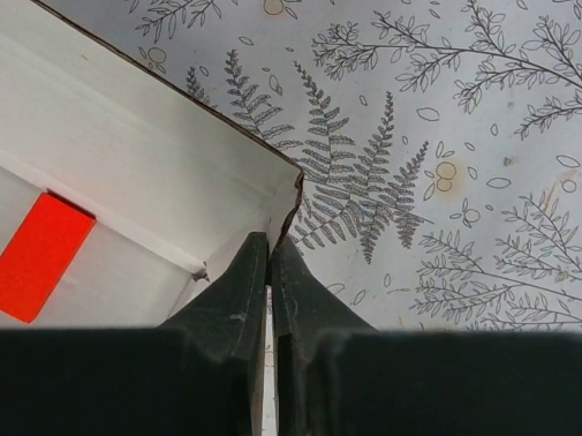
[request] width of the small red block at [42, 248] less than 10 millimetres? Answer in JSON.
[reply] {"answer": false}
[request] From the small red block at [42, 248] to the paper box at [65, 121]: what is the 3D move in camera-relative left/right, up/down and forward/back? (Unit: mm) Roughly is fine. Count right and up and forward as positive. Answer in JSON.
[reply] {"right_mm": 31, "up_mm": 47, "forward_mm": -51}
